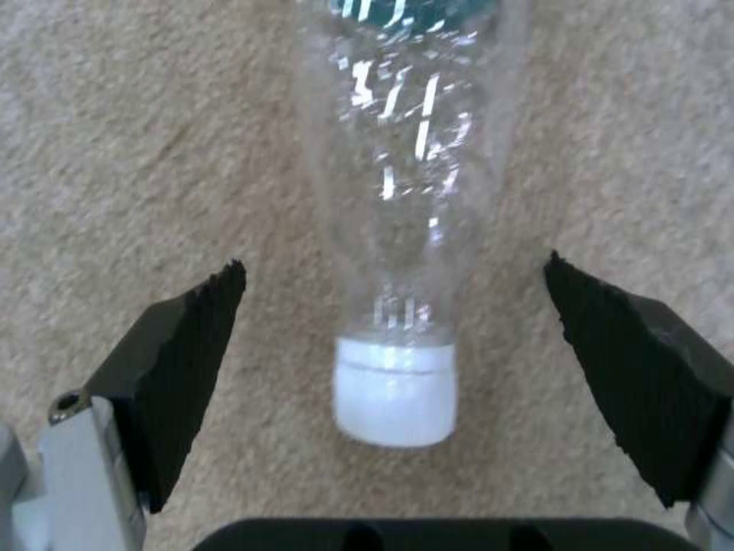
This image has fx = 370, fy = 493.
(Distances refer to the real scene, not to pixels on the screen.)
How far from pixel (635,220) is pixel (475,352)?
5.7 cm

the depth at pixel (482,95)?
11.3 cm

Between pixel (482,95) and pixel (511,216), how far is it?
3.0 cm

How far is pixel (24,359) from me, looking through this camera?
14.1 cm

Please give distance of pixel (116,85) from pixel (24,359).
8.5 cm

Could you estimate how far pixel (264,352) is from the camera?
12.4 cm

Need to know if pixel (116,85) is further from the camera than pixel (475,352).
Yes

